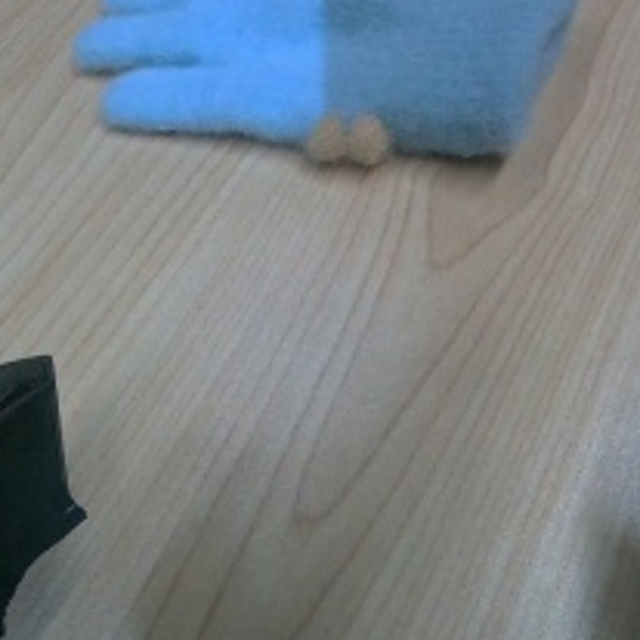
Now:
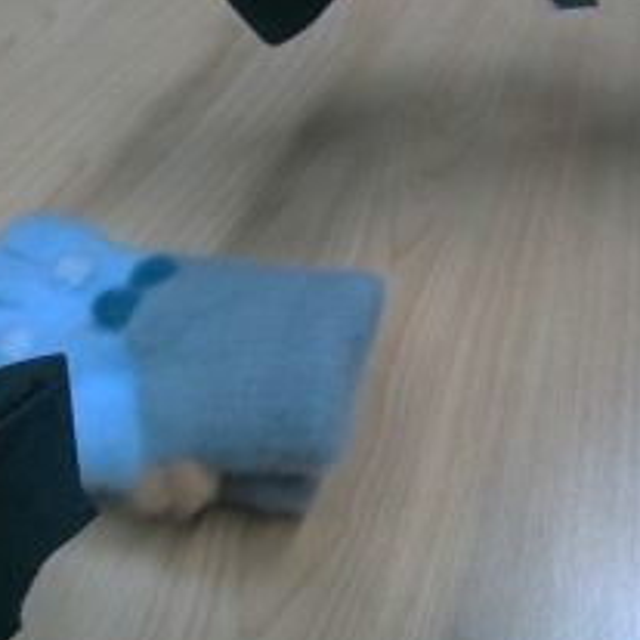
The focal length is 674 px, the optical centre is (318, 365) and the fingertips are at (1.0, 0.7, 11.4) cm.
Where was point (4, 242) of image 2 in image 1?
out of view
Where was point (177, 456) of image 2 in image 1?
[358, 113]
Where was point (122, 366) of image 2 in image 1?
[315, 30]
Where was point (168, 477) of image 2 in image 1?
[346, 132]
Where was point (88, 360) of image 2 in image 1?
[281, 27]
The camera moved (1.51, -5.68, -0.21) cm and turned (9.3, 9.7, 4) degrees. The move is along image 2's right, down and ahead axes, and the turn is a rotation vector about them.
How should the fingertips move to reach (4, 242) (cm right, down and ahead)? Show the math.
Match in image 1: out of view, so can't triangulate
Depth ≈ 20.2 cm
Right of the camera = (x - centre x) × depth / focal length = (4 - 318) × 20.2 / 674 = -9.4 cm
Down from the camera = (y - centre y) × depth / focal length = (242 - 365) × 20.2 / 674 = -3.7 cm
Offset = (right, down, depth) - fingertips = (-9.4, -3.7, 20.2) - (1.0, 0.7, 11.4) = (-10.4, -4.4, 8.8) cm
Between the fingers? no
